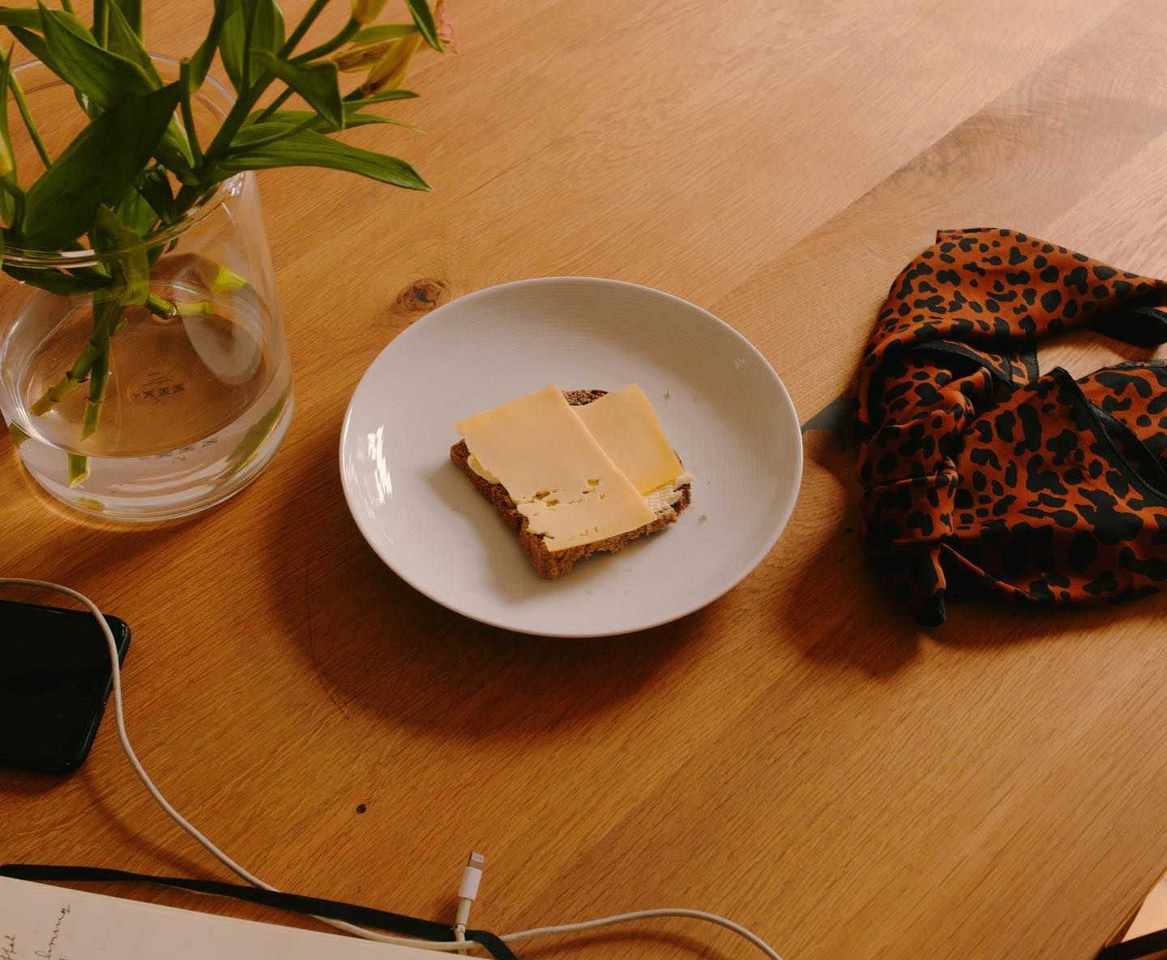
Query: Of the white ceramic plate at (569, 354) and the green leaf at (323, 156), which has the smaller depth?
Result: the green leaf
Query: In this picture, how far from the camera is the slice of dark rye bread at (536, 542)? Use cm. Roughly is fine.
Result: around 69 cm
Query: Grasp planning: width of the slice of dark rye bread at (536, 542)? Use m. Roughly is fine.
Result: around 0.10 m
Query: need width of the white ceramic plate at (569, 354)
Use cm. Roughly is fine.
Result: around 21 cm
